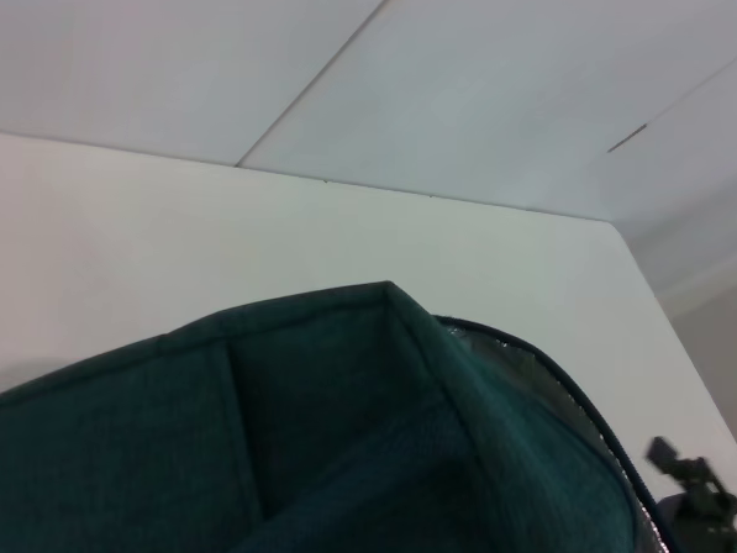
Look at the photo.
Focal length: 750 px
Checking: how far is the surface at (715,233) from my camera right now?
44.5 inches
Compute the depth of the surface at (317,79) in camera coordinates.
17.9 inches
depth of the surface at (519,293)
27.1 inches
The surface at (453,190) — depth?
26.7 inches
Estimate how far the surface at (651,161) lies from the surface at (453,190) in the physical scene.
9.5 inches
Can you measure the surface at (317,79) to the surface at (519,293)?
12.5 inches
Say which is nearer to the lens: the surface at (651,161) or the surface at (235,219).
the surface at (235,219)
